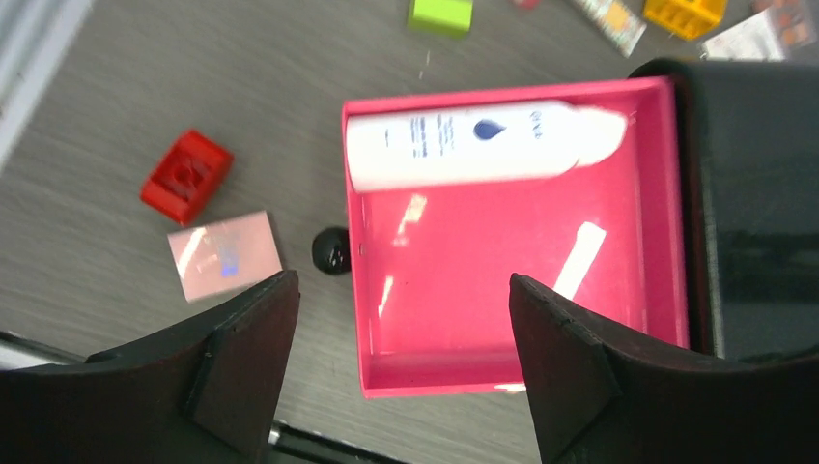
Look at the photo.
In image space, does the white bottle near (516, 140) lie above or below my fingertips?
The white bottle near (516, 140) appears above the fingertips in the frame.
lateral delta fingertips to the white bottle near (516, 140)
2.3 inches to the right or so.
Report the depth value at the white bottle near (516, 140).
It's roughly 8.7 inches from the lens.
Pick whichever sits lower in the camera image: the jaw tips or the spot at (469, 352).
In the camera image, the spot at (469, 352) appears lower than the jaw tips.
